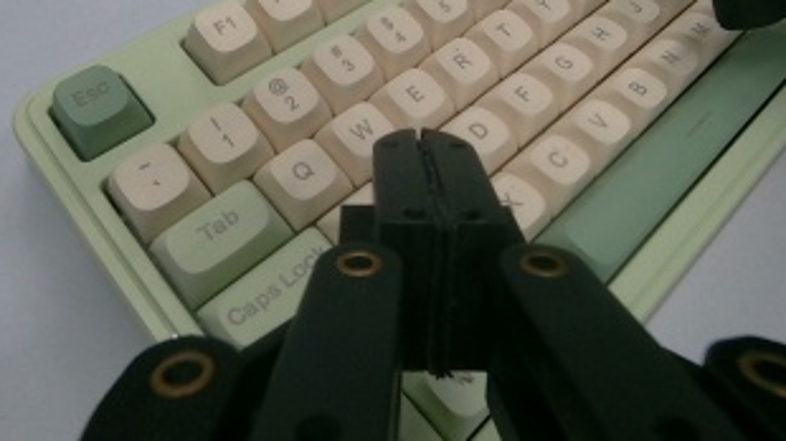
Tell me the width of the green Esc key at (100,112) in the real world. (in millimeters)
18 mm
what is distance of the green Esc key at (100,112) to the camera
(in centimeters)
13.0 cm
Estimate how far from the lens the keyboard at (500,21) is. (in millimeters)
164 mm
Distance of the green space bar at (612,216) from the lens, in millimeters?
133 mm
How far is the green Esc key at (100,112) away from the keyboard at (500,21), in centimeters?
11.3 cm
